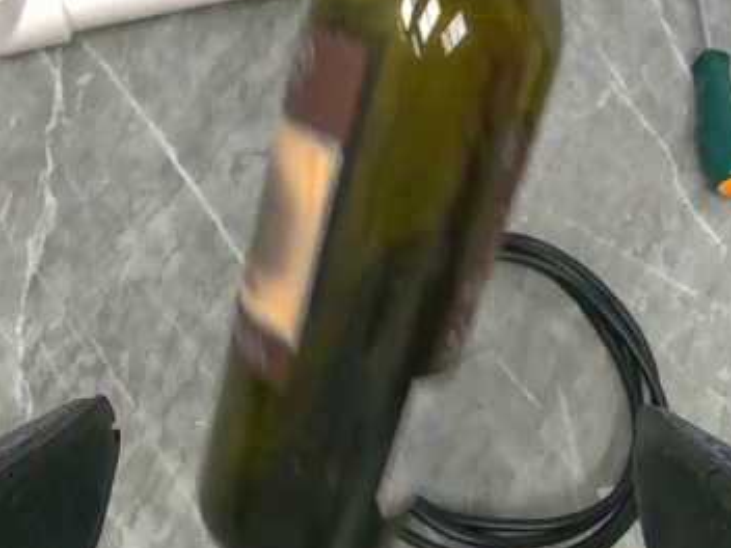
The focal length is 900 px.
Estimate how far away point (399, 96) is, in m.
0.22
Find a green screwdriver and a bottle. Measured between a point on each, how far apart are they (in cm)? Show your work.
Green screwdriver: pixel (719, 125), depth ≈ 46.8 cm
Bottle: pixel (432, 21), depth ≈ 21.7 cm
Offset in the image plane ≈ 15.9 cm
Depth offset = 46.8 - 21.7 = 25.1 cm
Straight-line distance = √(offset in the image plane² + depth offset²) = √(15.9² + 25.1²) = 29.7 cm
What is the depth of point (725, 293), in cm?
45.9
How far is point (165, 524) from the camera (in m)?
0.37
